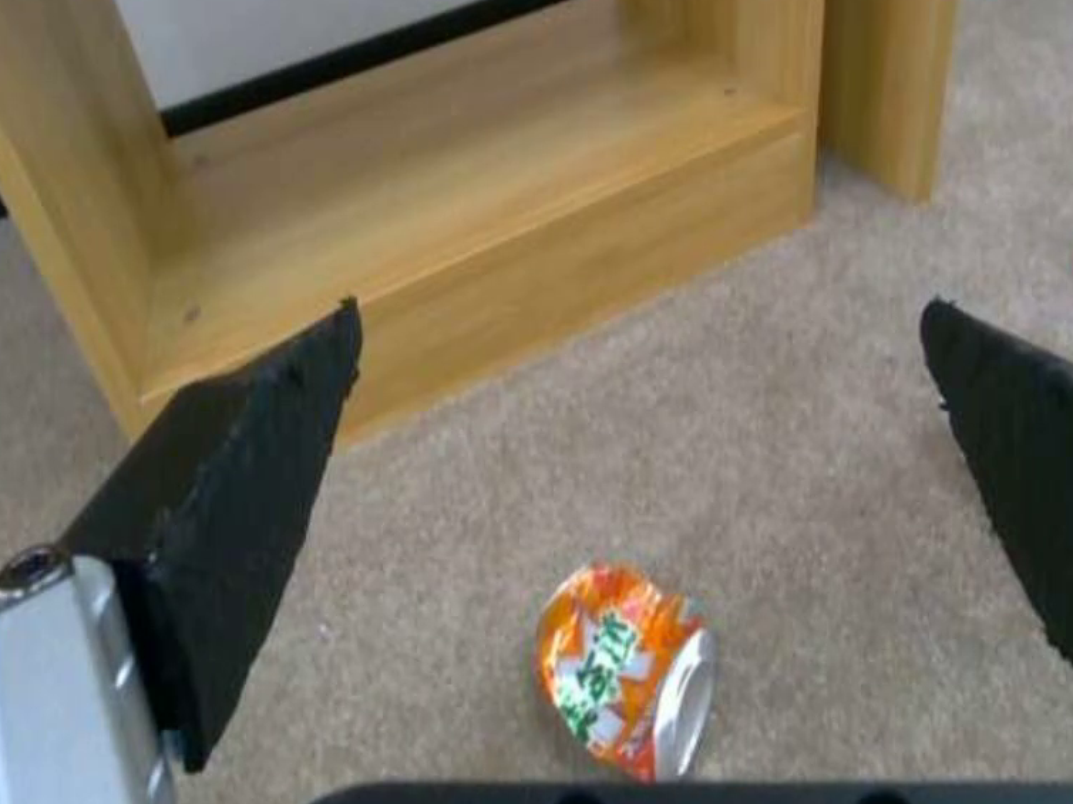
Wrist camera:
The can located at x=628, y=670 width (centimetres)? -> 9.6 cm
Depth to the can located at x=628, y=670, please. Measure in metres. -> 0.362 m
